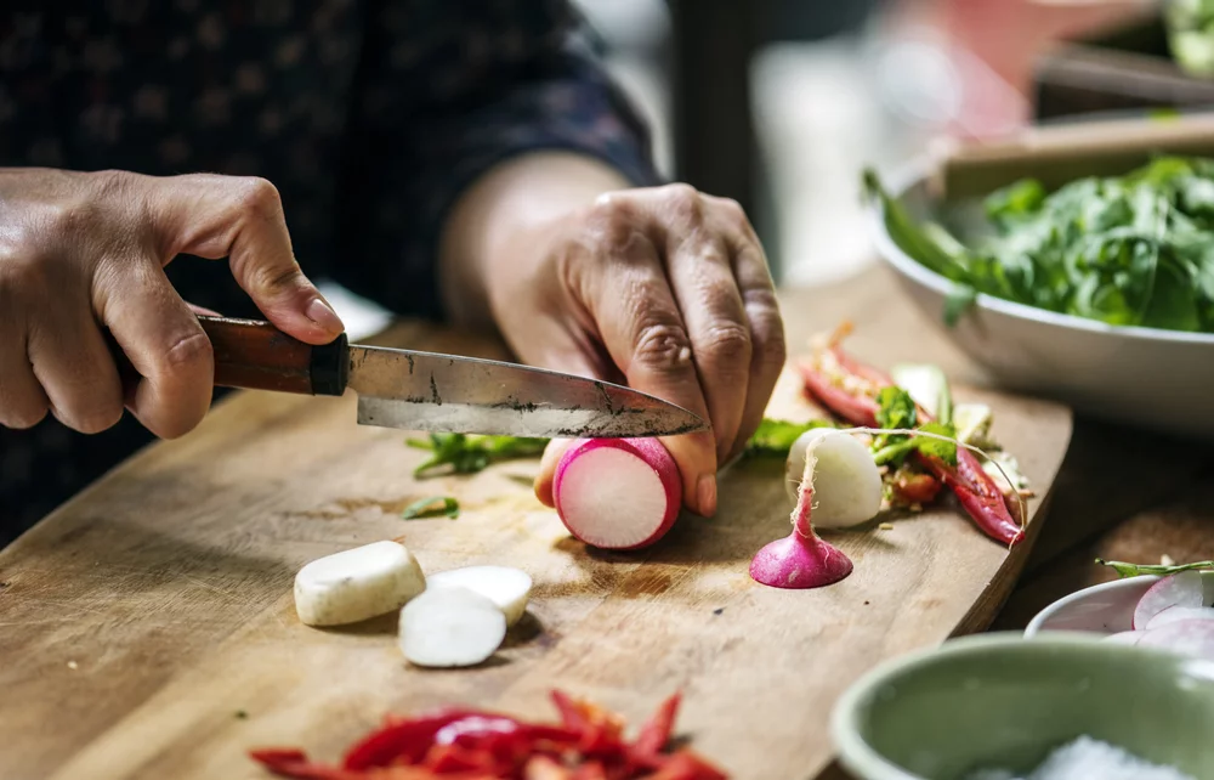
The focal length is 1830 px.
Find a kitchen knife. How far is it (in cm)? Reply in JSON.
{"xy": [438, 386], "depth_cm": 56.7}
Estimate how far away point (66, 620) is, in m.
0.538
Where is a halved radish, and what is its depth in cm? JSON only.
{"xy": [617, 491], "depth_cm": 55.8}
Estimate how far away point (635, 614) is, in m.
0.526
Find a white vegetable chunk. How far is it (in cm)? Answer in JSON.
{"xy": [357, 585], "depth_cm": 51.9}
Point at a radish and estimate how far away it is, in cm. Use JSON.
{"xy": [801, 546], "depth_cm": 53.9}
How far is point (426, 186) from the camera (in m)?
0.760
